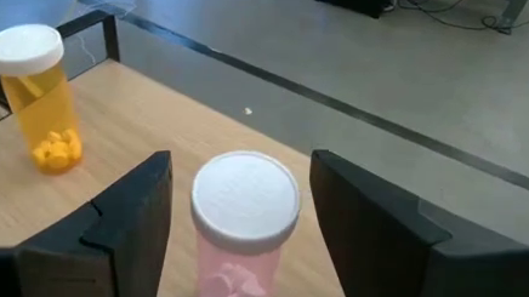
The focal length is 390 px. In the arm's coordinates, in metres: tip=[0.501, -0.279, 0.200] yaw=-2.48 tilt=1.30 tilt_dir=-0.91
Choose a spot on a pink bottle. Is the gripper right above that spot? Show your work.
Pink bottle: pixel (244, 187)
Spot straight below the gripper: (248, 164)
Error right in the picture ≈ -0.002 m
Error up in the picture ≈ -0.015 m
Picture right, in the arm's axes = (cos(yaw), sin(yaw)) = (cos(-2.48), sin(-2.48)) = (-0.789, -0.614)
Picture up, in the arm's axes = (-sin(yaw), cos(yaw)) = (0.614, -0.789)
Move = error right * picture right + error up * picture up = -0.002 * (-0.789, -0.614) + (-0.015) * (0.614, -0.789) = (-0.008, 0.013) m
Target = tip + move = (0.501, -0.279) + (-0.008, 0.013) = (0.493, -0.266) m
Distance to move = sqrt((-0.008)^2 + 0.013^2) = 0.015 m
Lined up (within 0.02 m)? 0.015 < 0.02, so yes
